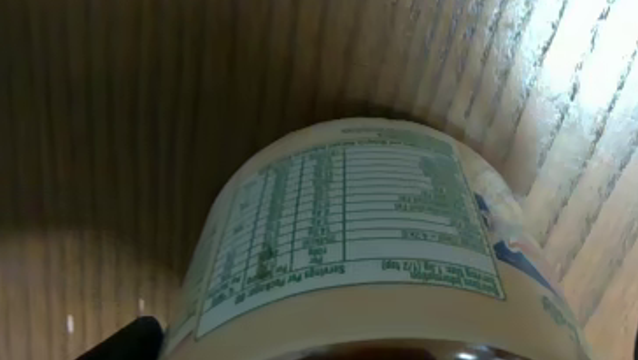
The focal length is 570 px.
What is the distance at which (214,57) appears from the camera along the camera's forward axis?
0.108 meters

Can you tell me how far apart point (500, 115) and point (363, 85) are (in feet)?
0.093

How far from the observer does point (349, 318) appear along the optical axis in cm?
6.5

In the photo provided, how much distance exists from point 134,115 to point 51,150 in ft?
0.062

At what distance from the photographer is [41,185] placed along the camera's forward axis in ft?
0.408

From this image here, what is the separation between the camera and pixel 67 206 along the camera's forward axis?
12.7 centimetres

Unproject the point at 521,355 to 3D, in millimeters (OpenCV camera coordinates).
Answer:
(23, 20, 63)

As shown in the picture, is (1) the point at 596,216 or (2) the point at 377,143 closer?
(2) the point at 377,143

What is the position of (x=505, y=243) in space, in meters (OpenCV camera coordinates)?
(0.028, 0.009, 0.083)

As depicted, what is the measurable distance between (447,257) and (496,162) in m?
0.049

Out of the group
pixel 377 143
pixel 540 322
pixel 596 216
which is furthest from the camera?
pixel 596 216

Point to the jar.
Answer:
[360, 259]

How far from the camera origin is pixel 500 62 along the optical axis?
105mm

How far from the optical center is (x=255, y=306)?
0.071 metres

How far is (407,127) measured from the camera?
4.25 inches

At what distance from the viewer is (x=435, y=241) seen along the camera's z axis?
76mm

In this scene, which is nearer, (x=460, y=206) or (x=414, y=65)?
(x=460, y=206)

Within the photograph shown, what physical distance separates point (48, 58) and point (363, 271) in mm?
75
